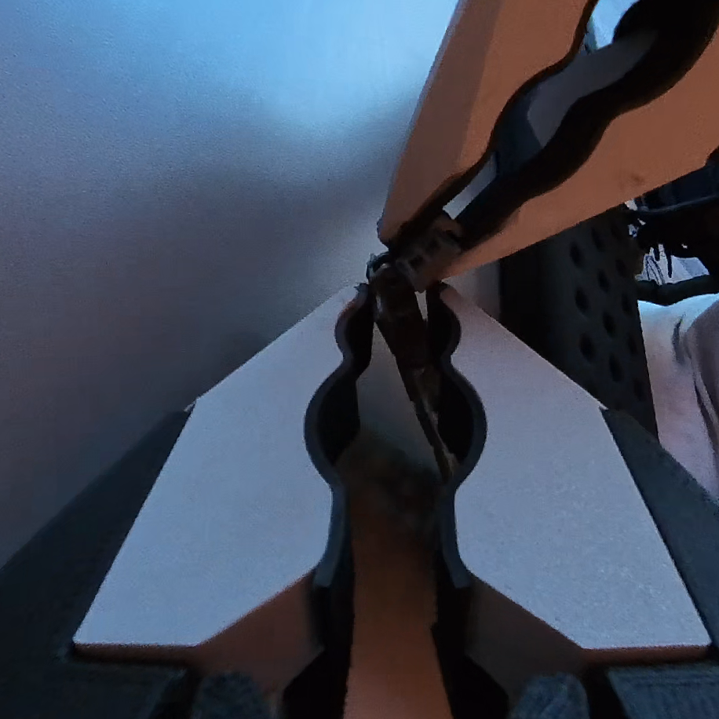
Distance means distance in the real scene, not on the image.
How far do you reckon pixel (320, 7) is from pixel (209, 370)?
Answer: ~137 millimetres
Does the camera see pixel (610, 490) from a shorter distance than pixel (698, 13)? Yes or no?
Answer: Yes
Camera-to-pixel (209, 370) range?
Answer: ~138 millimetres
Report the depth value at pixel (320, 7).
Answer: ~206 millimetres
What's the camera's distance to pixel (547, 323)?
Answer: ~228 millimetres
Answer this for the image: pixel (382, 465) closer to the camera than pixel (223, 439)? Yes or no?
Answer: No
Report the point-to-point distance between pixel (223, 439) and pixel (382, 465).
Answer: ~82 millimetres
